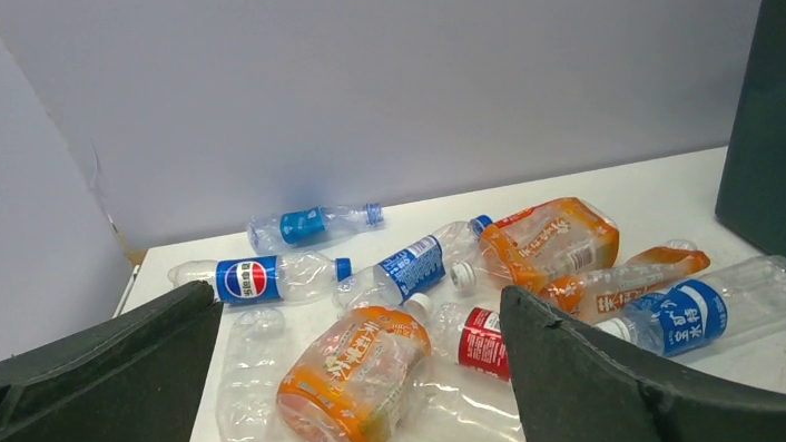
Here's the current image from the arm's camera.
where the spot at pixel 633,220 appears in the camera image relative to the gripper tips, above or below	above
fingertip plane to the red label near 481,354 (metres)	0.126
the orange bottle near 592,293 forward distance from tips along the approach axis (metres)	0.191
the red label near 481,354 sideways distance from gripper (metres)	right: 0.109
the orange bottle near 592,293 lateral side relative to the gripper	right
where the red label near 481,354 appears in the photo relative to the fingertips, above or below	below
